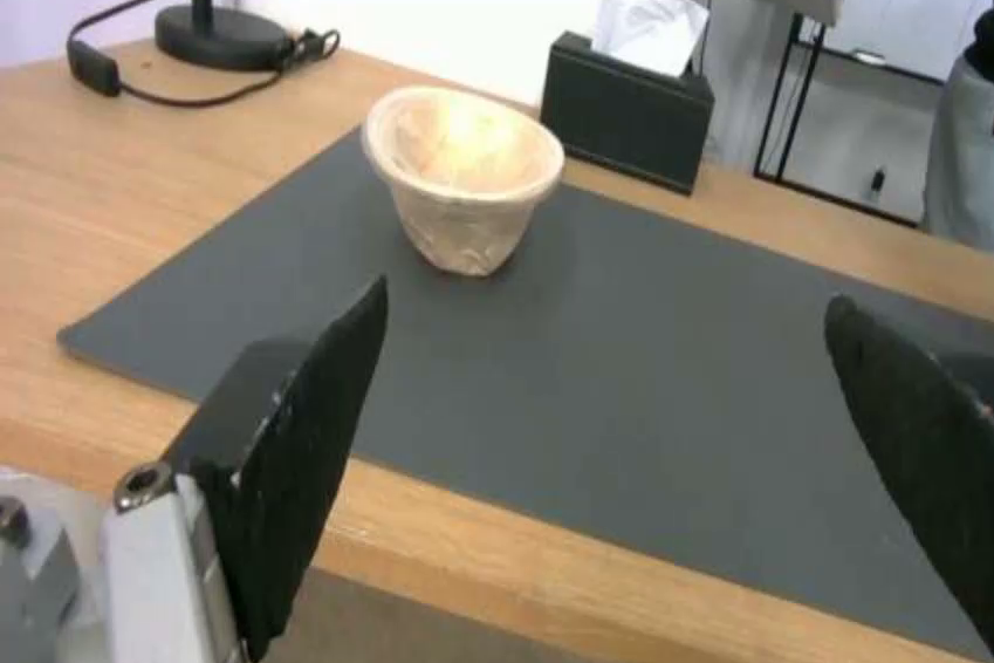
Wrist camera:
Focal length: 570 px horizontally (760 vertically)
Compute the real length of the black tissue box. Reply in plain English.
Looks like 191 mm.
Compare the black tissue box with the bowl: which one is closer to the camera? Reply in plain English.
The bowl is nearer.
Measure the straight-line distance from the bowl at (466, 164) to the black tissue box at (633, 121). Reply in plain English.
Somewhere around 250 mm.
